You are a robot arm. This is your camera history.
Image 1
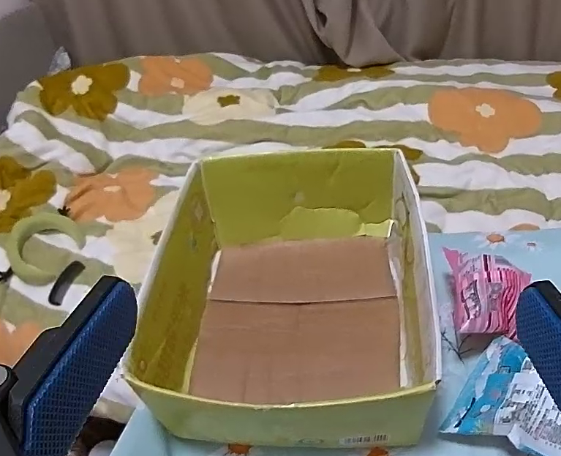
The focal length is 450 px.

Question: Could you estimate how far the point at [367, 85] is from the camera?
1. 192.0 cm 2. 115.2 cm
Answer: 2.

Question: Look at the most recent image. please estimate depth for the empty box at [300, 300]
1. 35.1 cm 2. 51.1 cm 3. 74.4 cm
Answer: 2.

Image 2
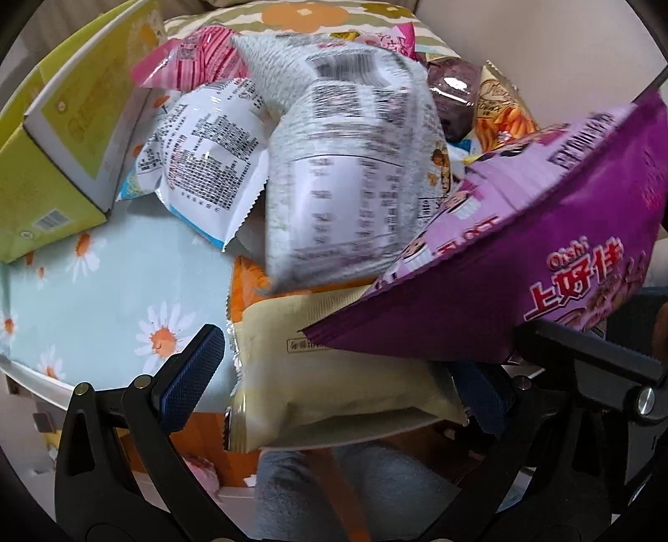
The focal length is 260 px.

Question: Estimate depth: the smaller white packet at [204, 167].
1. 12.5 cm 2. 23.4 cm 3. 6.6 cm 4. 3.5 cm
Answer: 1.

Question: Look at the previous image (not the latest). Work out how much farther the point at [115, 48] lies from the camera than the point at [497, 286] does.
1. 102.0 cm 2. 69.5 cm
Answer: 1.

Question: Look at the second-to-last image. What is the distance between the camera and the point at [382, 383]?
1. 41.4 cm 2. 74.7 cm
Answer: 1.

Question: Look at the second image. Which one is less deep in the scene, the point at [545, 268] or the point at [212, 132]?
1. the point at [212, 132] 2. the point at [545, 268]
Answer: 2.

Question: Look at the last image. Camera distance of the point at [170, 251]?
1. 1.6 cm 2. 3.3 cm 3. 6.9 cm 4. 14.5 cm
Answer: 4.

